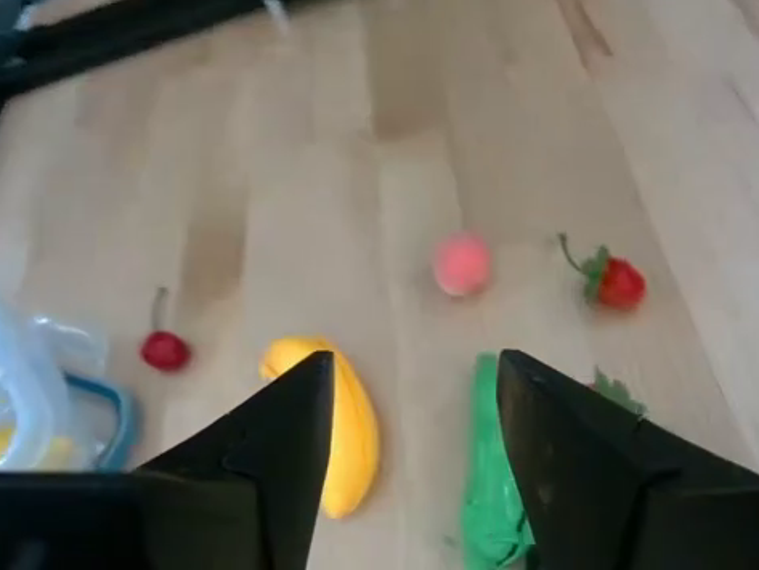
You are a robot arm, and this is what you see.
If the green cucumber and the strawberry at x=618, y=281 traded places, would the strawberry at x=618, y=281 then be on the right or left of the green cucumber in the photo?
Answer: Left.
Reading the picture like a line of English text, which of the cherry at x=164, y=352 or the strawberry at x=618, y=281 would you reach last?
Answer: The strawberry.
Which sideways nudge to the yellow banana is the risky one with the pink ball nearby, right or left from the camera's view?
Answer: Right.
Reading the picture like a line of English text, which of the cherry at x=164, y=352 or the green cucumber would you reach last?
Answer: The green cucumber.
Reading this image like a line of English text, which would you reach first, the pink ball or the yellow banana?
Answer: The yellow banana.
